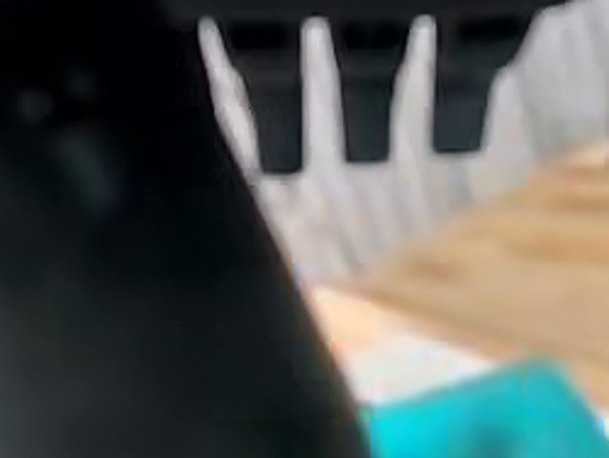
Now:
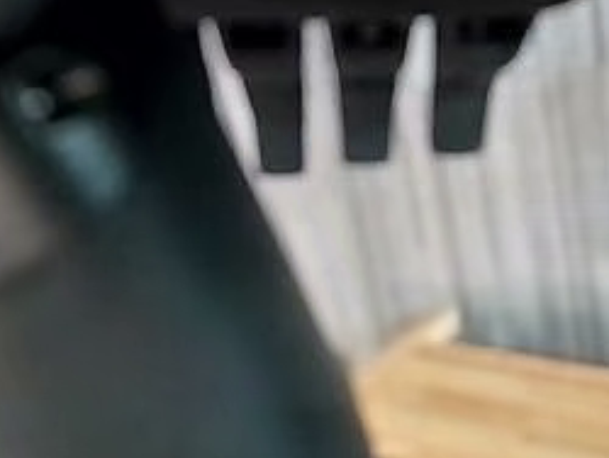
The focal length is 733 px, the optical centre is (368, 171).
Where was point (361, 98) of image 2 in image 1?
on the gripper
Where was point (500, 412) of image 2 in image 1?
out of view
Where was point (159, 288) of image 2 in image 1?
on the gripper
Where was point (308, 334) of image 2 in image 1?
on the gripper
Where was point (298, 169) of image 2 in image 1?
on the gripper
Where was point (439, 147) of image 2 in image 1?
on the gripper
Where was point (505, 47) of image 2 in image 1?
on the gripper
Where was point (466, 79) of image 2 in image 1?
on the gripper
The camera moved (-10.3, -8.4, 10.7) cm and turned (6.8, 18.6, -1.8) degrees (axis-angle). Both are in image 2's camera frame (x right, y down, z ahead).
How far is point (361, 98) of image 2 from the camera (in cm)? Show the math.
Match in image 1: it moves with the camera, so can't triangulate
Depth: about 19.0 cm
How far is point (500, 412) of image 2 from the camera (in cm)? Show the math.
Match in image 1: out of view, so can't triangulate
Depth: about 64.2 cm
